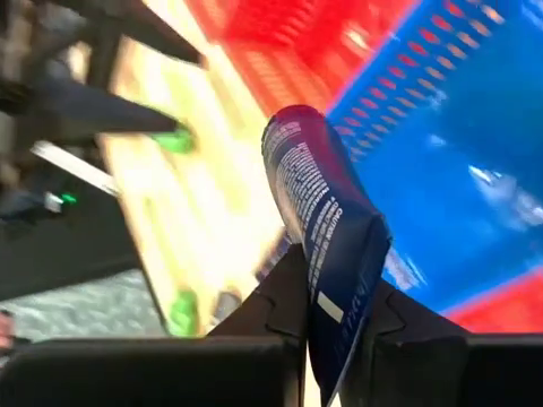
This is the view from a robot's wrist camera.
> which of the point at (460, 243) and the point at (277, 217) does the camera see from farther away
Farther: the point at (277, 217)
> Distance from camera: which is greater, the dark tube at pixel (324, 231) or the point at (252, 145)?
The point at (252, 145), I'd say.
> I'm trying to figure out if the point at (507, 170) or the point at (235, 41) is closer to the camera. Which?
That's the point at (507, 170).
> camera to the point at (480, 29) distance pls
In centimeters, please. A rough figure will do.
17 cm from the camera.
